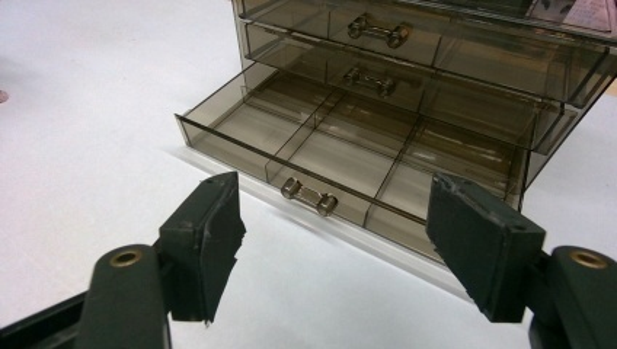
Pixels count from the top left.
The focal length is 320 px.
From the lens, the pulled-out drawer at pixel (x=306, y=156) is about 23.7 cm away.
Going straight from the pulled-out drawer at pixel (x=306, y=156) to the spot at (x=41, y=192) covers 18.2 cm.
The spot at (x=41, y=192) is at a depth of 21.1 cm.
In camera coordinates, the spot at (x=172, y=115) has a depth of 27.1 cm.
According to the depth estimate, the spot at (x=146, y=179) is 22.0 cm from the camera.
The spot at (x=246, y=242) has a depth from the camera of 18.7 cm.
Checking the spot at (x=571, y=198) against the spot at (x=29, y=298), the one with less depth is the spot at (x=29, y=298).
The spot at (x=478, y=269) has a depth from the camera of 7.7 cm.
